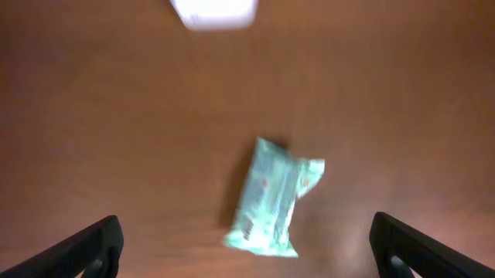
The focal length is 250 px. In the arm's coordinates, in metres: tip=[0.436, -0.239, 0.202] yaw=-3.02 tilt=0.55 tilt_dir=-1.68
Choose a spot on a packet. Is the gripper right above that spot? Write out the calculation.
Packet: at (282, 177)
Where the gripper would land: (222, 180)
Error right in the picture ~ 0.066 m
Error up in the picture ~ 0.005 m
Picture right, in the arm's axes = (cos(yaw), sin(yaw)) = (cos(-3.02), sin(-3.02)) = (-0.993, -0.121)
Picture up, in the arm's axes = (-sin(yaw), cos(yaw)) = (0.121, -0.993)
Move = error right * picture right + error up * picture up = 0.066 * (-0.993, -0.121) + 0.005 * (0.121, -0.993) = (-0.065, -0.013) m
Goal = tip + move = (0.436, -0.239) + (-0.065, -0.013) = (0.371, -0.252) m
Distance to move = sqrt((-0.065)**2 + (-0.013)**2) = 0.066 m
Lined up (within 0.02 m)? 0.066 >= 0.02, so no
